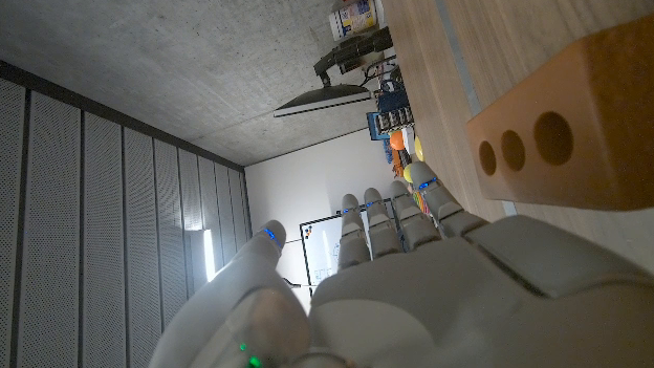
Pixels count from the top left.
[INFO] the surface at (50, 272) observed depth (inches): 39
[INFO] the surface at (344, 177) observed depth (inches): 93
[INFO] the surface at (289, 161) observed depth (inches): 100
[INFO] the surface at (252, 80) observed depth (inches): 57
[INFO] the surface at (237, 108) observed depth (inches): 66
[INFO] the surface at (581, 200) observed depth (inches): 3
